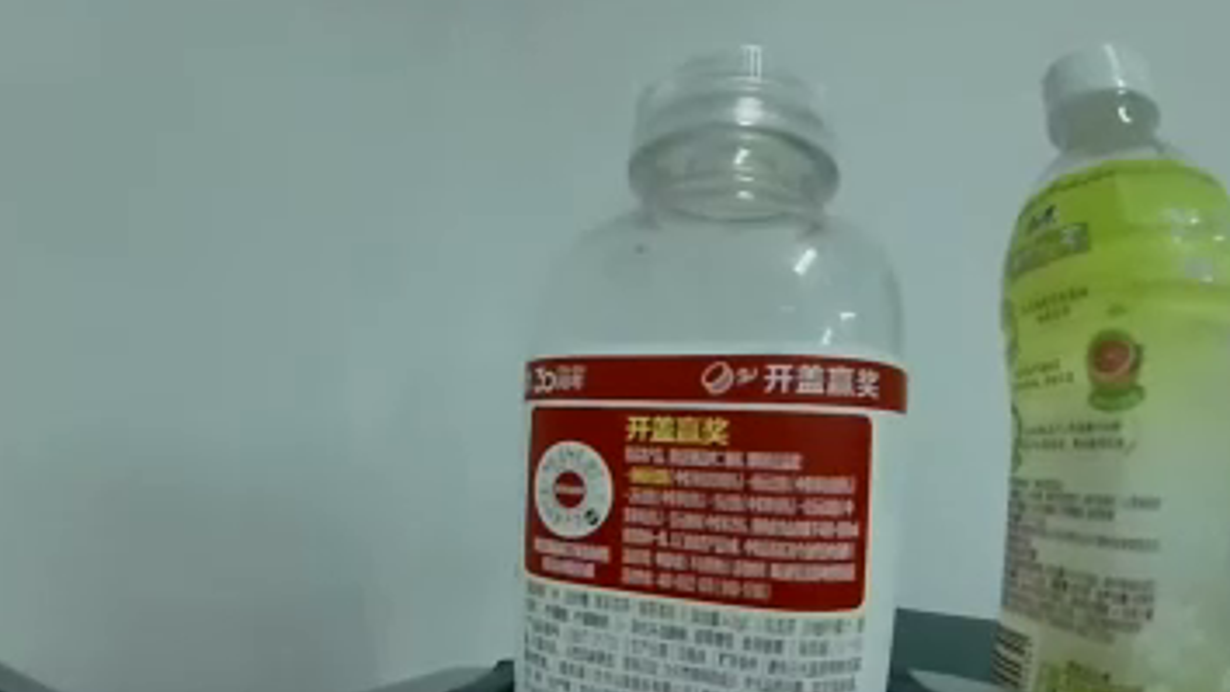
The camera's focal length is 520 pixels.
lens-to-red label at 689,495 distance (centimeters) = 6.5
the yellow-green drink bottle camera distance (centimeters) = 8.4
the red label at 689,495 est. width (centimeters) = 2.9
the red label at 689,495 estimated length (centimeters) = 4.5
